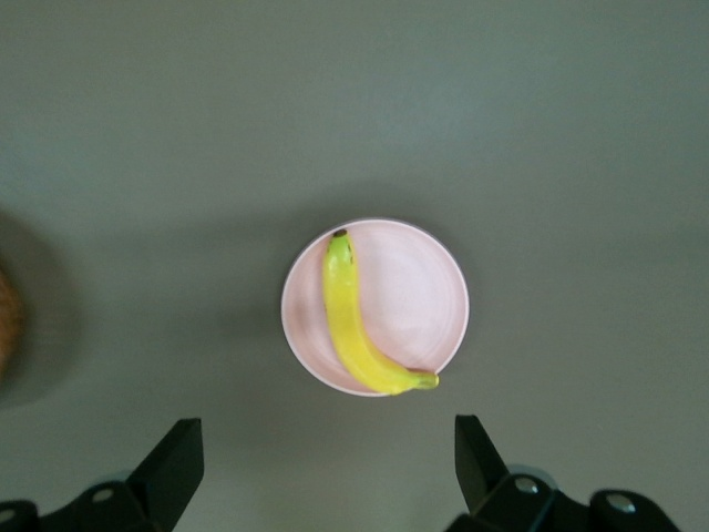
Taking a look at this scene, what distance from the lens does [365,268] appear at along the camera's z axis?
1.515ft

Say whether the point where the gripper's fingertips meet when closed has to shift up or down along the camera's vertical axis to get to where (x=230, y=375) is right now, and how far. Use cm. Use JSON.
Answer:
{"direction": "down", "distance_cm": 6.6}

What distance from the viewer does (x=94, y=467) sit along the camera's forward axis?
1.742 feet

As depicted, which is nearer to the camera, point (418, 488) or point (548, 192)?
point (548, 192)

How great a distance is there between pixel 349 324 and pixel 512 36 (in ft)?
1.07

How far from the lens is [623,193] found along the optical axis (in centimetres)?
44.6

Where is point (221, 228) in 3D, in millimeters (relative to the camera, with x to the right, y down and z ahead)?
(-146, -42, 458)

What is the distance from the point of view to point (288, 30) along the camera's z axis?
410 mm

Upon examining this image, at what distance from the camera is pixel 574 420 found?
1.675ft

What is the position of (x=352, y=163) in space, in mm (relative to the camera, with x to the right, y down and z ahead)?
(-5, -107, 441)

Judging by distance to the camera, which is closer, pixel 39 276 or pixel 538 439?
pixel 39 276

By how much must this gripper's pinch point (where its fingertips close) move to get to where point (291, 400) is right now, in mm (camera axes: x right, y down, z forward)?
(-67, 98, 344)

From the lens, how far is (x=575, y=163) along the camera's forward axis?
0.44m

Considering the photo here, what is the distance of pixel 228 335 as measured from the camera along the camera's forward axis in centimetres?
48.8

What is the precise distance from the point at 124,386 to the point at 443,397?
37.8 cm

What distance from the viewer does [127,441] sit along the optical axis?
20.55 inches

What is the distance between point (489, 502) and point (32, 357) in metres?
0.57

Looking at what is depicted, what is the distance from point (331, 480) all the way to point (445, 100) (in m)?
0.46

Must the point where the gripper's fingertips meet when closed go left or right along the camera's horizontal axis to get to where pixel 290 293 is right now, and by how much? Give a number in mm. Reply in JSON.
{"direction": "left", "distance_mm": 60}

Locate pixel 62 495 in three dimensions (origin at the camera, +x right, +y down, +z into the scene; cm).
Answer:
(-37.5, 29.1, 54.1)

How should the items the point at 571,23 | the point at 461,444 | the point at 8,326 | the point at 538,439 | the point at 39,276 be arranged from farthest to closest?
the point at 538,439 > the point at 39,276 > the point at 8,326 > the point at 571,23 > the point at 461,444

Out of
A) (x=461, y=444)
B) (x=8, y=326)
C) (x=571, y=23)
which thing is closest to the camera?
(x=461, y=444)

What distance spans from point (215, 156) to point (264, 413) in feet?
0.98

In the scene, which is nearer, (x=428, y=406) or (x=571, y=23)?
(x=571, y=23)

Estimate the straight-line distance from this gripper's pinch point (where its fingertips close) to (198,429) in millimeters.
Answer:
48

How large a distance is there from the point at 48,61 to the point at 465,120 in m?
0.42

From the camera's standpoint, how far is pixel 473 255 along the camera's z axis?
46.3 centimetres
